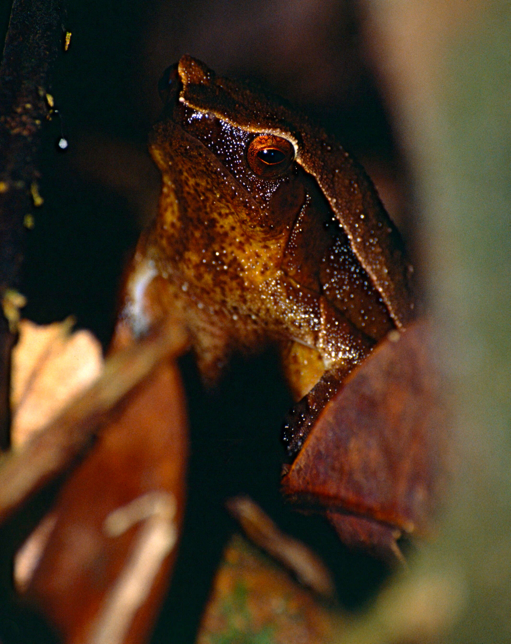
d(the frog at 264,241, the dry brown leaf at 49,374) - 28 mm.
